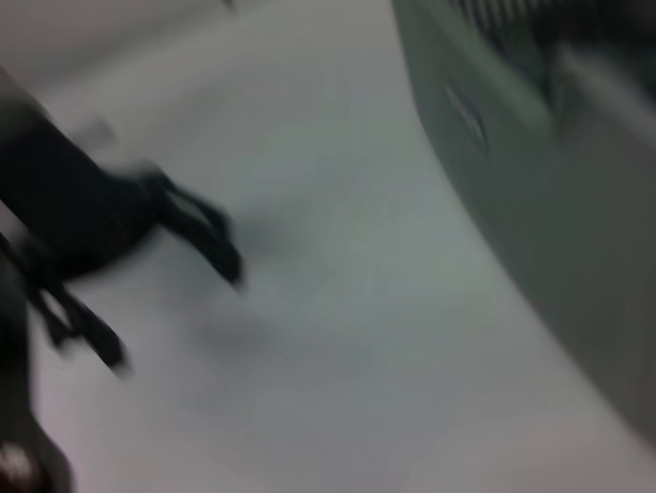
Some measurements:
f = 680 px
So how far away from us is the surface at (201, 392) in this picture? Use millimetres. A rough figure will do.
~457 mm
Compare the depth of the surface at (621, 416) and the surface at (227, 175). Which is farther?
the surface at (227, 175)
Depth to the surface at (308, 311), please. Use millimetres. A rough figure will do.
~476 mm
